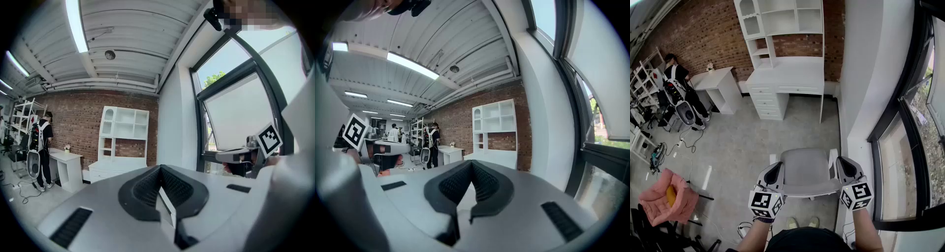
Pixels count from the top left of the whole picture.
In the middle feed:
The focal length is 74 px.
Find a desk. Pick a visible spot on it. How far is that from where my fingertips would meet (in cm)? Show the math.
Where the fingertips would meet: at (468, 159), depth ≈ 10.7 cm
Desk: at (495, 156), depth ≈ 139.2 cm
Ahead = object depth - fingertip depth = 139.2 - 10.7 = 128.5 cm
Right of the fingertips ≈ 43.7 cm
Down from the fingertips ≈ 58.3 cm
Distance = sqrt(ahead^2 + right^2 + down^2) = sqrt(128.5^2 + 43.7^2 + 58.3^2) = 147.7 cm
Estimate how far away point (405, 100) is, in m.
2.958
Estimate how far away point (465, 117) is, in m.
2.409
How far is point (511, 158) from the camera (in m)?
1.201
